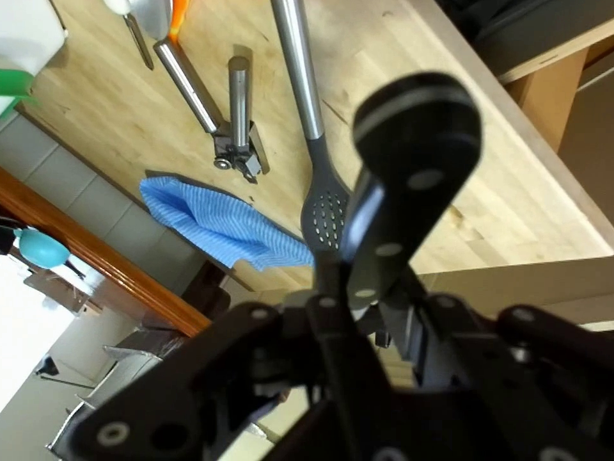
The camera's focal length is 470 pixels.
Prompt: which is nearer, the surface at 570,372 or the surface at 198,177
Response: The surface at 570,372.

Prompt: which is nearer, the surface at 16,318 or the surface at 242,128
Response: The surface at 242,128.

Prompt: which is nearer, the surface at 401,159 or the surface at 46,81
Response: The surface at 401,159.

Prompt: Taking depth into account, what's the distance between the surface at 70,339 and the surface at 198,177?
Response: The distance is about 403.0 cm.

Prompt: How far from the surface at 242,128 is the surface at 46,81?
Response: approx 35.4 cm

